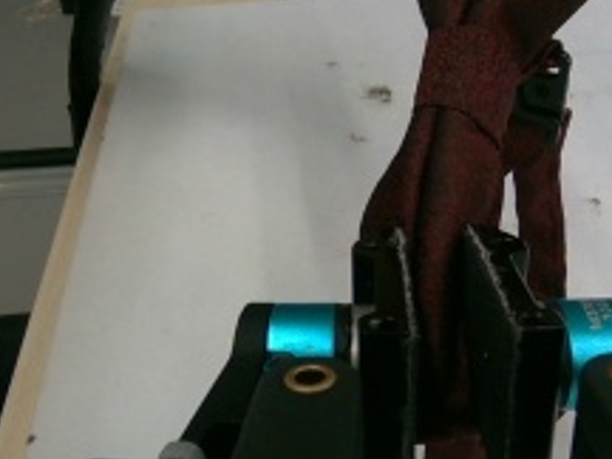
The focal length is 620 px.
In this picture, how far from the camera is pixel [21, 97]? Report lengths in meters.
1.942 m

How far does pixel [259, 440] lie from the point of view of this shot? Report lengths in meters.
0.057 m

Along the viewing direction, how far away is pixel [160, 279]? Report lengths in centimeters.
28.2 cm

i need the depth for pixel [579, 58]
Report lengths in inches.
17.4 in

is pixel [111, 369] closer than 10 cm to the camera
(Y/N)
N

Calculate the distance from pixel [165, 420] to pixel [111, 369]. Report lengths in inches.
1.4 in

